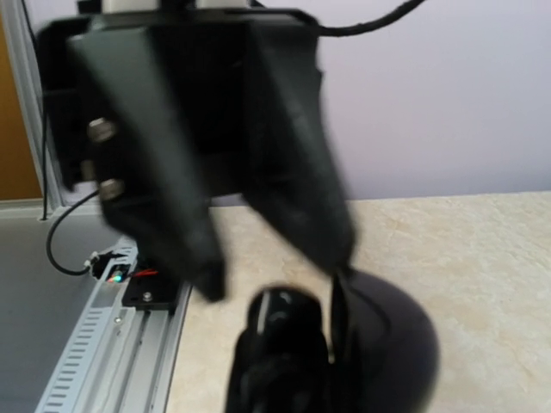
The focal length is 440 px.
Question: How far does pixel (136, 319) lie from the point of view of this shot (millimetres)? No need to be exact.
Answer: approximately 497 mm

Question: Could you figure out which of pixel (424, 269) and pixel (432, 194) is farther away?
Answer: pixel (432, 194)

Question: Distance between pixel (155, 131) and pixel (136, 319) please
[millimetres] No need to be exact.
Answer: approximately 447 mm

Question: What's the distance between pixel (432, 194) and pixel (490, 102) (millimetres)? No need to be exact.
Answer: approximately 201 mm

Question: What's the range from the camera to pixel (66, 107) (millimetres)? No need to be exact.
Answer: approximately 134 mm

Question: Does pixel (83, 354) lie beyond 600 mm of the camera?
Answer: nope

Question: Depth to pixel (155, 131), please. [millimetres] No need to be exact.
Answer: approximately 97 mm

